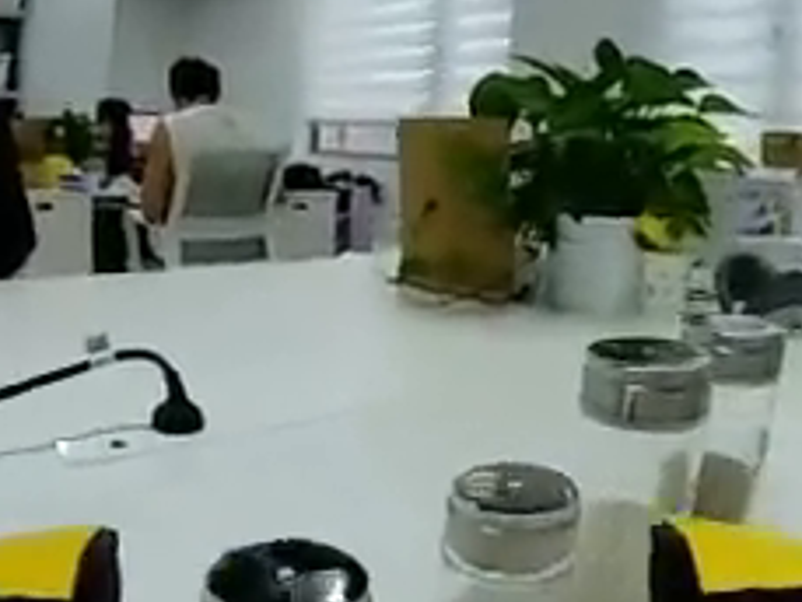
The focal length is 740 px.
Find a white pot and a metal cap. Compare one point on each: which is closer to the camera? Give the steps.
White pot: pixel (597, 253), depth ≈ 91.7 cm
Metal cap: pixel (642, 383), depth ≈ 25.8 cm
Depths: 25.8 < 91.7
Closer to the camera: metal cap
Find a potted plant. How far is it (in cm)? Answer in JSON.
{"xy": [614, 145], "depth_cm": 90.4}
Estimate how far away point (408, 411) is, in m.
0.547
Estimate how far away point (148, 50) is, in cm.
527.3
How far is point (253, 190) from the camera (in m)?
2.777
